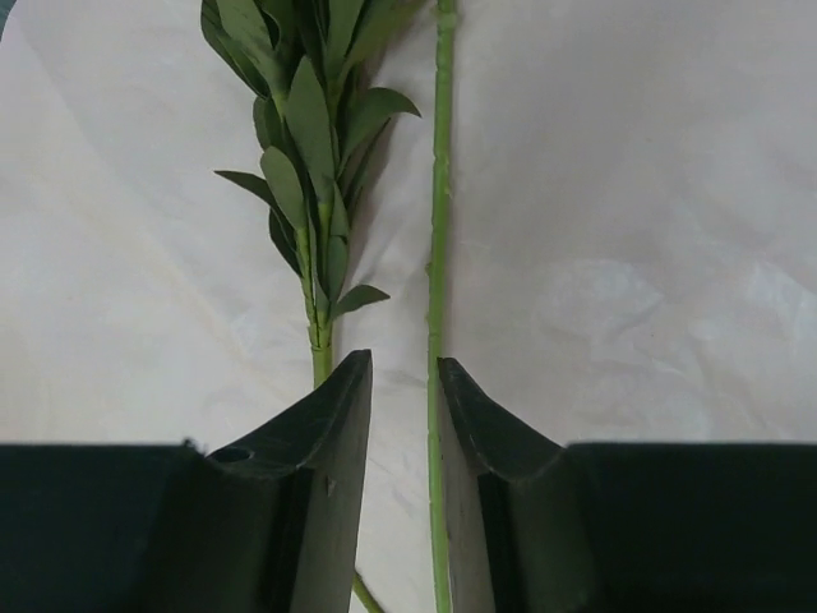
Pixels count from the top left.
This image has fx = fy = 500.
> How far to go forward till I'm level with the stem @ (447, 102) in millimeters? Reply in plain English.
To be level with the stem @ (447, 102), the gripper must still advance 68 mm.
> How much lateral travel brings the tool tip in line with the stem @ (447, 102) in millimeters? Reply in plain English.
The off-center distance of the stem @ (447, 102) from the gripper centerline is 14 mm to the right.
